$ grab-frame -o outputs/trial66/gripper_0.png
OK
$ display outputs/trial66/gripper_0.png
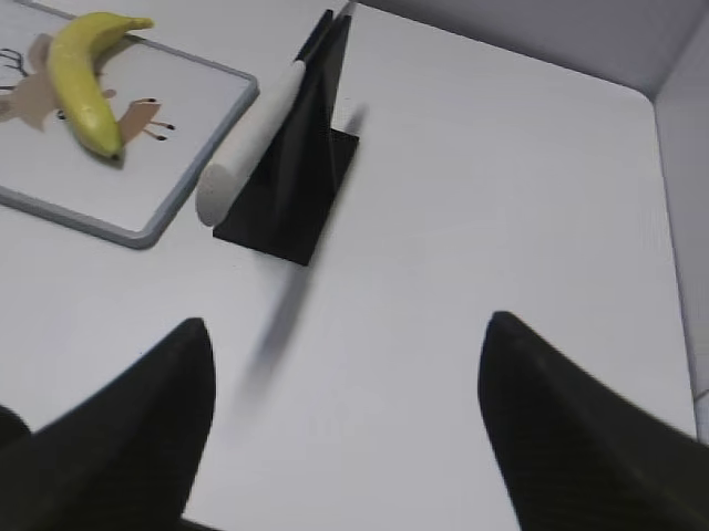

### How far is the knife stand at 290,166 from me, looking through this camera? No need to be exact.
The depth is 37 cm.

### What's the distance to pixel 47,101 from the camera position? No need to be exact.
The camera is 46 cm from pixel 47,101.

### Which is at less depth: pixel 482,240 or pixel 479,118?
Pixel 482,240 sits closer.

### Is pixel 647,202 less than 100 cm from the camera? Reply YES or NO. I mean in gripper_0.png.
YES

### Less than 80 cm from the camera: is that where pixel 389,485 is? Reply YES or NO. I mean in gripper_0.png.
YES

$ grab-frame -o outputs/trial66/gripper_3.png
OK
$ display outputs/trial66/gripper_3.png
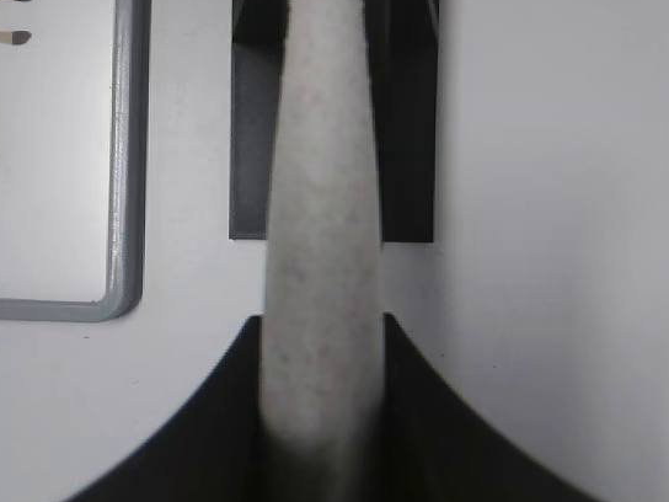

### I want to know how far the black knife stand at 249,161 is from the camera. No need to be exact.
Estimated at 23 cm.

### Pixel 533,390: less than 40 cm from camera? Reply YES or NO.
YES

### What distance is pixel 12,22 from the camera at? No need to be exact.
Approximately 22 cm.

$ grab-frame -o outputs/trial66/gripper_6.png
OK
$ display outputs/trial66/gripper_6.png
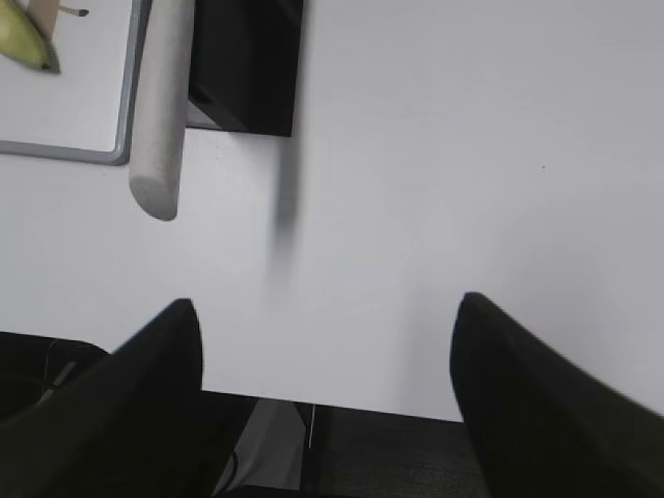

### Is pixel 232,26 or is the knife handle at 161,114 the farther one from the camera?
Looks like pixel 232,26.

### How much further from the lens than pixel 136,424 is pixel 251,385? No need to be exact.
28 cm farther.

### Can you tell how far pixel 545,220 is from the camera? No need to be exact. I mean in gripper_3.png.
Depth: 24 cm.

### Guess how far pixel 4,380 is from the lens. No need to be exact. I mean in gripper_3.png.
Maybe 24 cm.

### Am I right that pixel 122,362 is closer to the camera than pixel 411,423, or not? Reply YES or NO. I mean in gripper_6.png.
YES

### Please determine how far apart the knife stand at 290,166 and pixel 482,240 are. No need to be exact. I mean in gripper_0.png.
Straight line: 18 cm.

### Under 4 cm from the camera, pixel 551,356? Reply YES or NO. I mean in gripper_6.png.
NO

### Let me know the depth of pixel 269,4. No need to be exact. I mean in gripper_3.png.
Its depth is about 19 cm.

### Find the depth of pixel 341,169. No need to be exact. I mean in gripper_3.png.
Roughly 8 cm.

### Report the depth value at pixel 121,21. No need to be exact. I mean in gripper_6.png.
Maybe 37 cm.

